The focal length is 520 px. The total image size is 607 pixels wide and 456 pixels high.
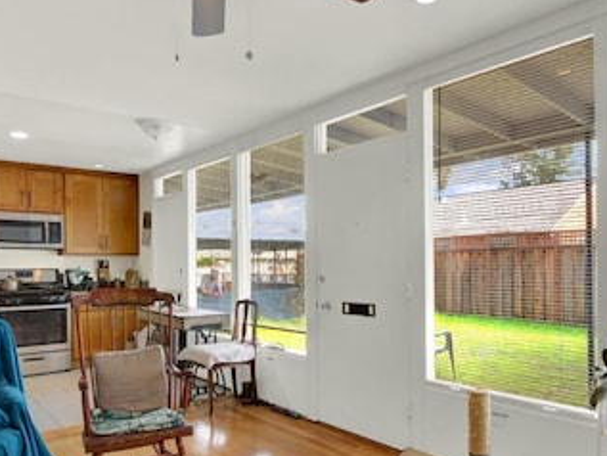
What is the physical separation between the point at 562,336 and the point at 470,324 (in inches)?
21.7

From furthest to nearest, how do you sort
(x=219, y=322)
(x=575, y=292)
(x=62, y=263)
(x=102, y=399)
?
(x=62, y=263) → (x=219, y=322) → (x=102, y=399) → (x=575, y=292)

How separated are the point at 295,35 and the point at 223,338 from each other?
3418 millimetres

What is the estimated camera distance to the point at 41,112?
13.9 feet

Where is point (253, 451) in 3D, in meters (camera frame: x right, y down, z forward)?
(-0.33, 1.50, 3.38)

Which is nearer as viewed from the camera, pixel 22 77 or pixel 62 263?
pixel 22 77

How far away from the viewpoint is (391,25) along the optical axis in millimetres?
2708

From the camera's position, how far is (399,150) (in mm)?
3395

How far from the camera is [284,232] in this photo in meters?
4.48

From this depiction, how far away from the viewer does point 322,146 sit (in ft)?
13.4

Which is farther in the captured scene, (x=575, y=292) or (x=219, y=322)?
(x=219, y=322)

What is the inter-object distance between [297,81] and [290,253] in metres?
1.50

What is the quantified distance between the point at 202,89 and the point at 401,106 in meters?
1.37

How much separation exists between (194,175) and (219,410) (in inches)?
108

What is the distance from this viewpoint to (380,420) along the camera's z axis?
3.41 m

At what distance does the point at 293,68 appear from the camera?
326cm

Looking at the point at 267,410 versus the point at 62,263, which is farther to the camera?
the point at 62,263

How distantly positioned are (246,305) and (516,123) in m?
2.84

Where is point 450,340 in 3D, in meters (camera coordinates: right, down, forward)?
(0.91, 0.69, 3.08)

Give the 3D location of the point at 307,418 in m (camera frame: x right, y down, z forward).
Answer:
(0.04, 1.52, 4.02)

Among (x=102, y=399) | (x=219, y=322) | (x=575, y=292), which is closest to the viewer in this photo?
(x=575, y=292)

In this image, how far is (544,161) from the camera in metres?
2.67

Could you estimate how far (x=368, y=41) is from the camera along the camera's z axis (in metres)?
2.89
